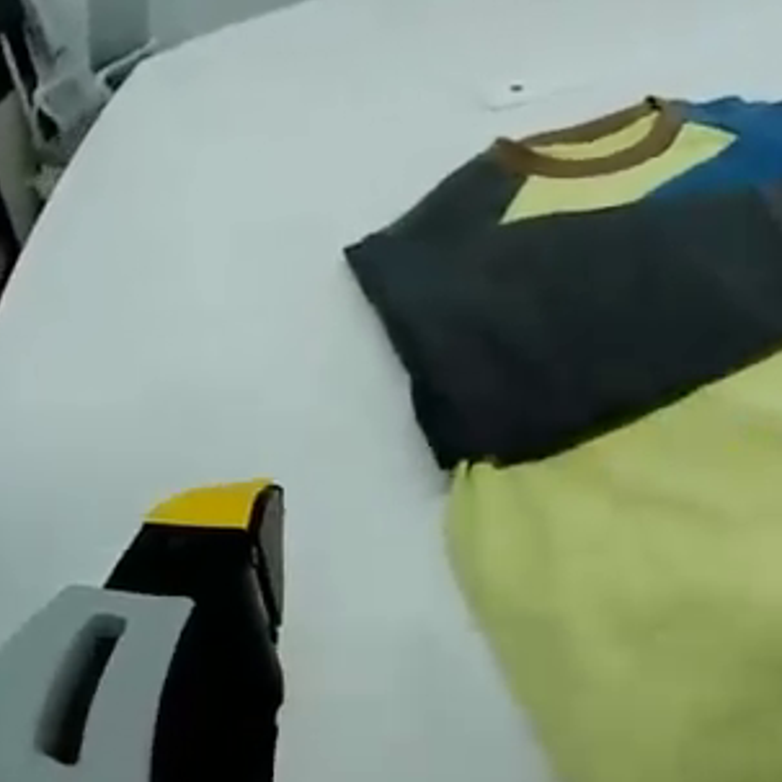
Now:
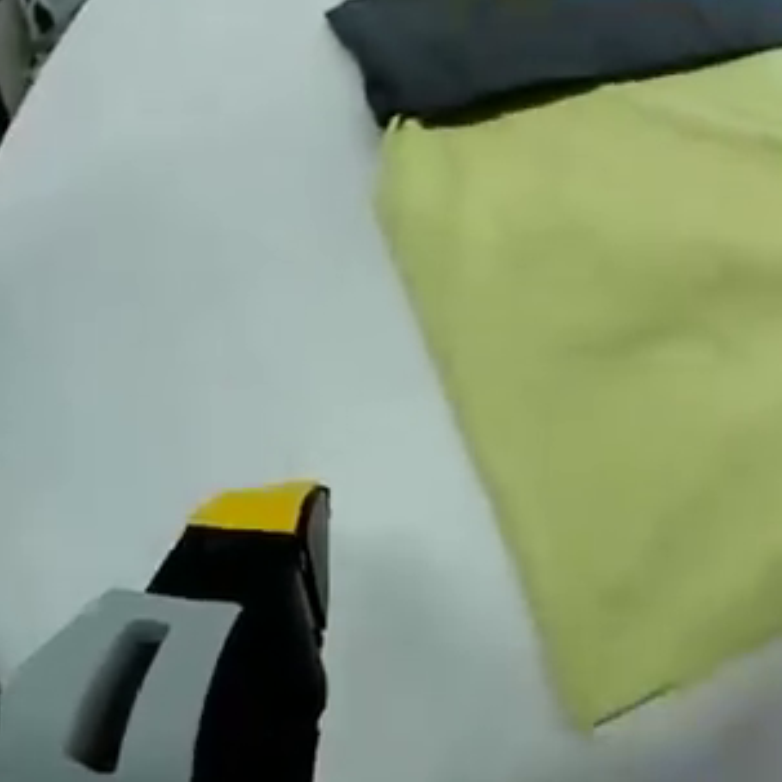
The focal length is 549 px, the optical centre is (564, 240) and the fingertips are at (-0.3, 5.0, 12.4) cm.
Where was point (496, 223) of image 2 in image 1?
[605, 610]
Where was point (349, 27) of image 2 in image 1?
[378, 289]
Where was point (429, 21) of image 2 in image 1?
[476, 288]
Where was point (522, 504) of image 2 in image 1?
out of view
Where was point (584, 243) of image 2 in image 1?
[707, 624]
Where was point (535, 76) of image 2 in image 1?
[617, 393]
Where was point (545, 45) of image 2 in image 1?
[619, 328]
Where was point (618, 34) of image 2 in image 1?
[700, 306]
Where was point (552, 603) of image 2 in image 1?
out of view
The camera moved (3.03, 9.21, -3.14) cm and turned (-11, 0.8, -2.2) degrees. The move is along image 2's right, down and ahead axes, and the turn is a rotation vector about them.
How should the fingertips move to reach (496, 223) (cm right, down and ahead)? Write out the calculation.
Match in image 1: (605, 610)
Lens distortion: too large to triangulate
Estimated depth: about 19.7 cm
Right of the camera = (x - centre x) * depth / focal length = (496 - 564) * 19.7 / 549 = -2.4 cm
Down from the camera = (y - centre y) * depth / focal length = (223 - 240) * 19.7 / 549 = -0.6 cm
From the fingertips = (right, down, depth) - fingertips = (-2.4, -0.6, 19.7) - (-0.3, 5.0, 12.4) = (-2.1, -5.6, 7.3) cm
Between the fingers? no
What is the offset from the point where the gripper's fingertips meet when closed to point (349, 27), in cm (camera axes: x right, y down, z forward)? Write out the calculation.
Match in image 1: (378, 289)
Lens distortion: too large to triangulate
Estimated depth: about 28.8 cm
Right of the camera: about -12.6 cm
Down from the camera: about -12.5 cm
From the fingertips = (right, down, depth) - fingertips = (-12.6, -12.5, 28.8) - (-0.3, 5.0, 12.4) = (-12.3, -17.5, 16.4) cm
Between the fingers? no
